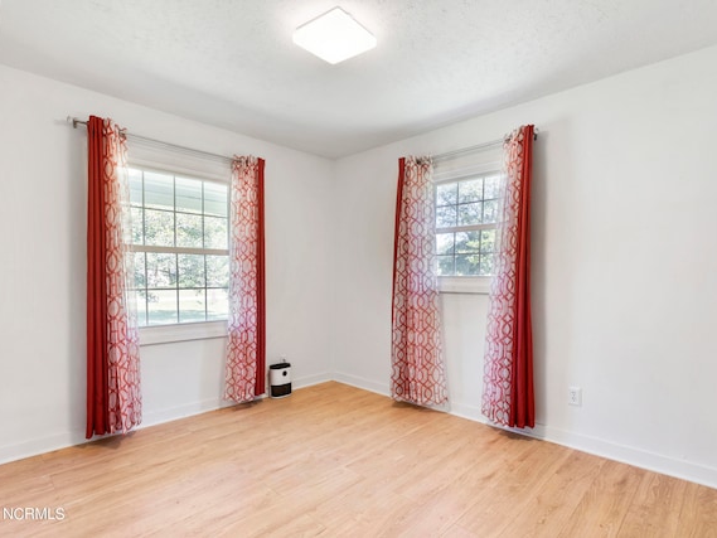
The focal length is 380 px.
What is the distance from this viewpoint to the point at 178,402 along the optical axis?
3207 mm

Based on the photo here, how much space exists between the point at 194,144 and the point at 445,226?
90.4 inches

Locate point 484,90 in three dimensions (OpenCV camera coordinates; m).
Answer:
(0.89, -1.27, 2.73)

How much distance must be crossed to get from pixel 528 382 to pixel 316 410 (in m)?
1.77

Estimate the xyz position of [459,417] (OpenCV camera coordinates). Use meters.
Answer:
(0.85, 1.25, 3.25)

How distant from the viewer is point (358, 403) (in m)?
3.60

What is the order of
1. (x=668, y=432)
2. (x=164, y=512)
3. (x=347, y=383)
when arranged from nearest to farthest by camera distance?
(x=164, y=512) → (x=668, y=432) → (x=347, y=383)

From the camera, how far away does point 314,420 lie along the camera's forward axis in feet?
10.4

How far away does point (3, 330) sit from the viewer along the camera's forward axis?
242 centimetres

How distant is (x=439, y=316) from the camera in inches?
134

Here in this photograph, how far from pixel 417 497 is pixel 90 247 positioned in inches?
103

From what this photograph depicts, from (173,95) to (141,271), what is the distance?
1.36m

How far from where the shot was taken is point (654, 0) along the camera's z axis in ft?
6.01

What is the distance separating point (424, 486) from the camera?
7.16 ft

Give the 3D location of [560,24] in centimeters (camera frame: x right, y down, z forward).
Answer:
(105, -127, 201)

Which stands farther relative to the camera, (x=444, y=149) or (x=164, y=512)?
(x=444, y=149)

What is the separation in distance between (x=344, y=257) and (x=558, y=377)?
7.93 ft

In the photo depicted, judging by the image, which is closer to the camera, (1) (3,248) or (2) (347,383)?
(1) (3,248)

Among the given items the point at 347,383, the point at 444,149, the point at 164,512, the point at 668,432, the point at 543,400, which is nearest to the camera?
the point at 164,512

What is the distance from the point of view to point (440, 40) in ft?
7.05

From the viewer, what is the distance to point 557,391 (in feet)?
9.06

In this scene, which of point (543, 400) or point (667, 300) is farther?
point (543, 400)

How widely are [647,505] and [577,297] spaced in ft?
4.05
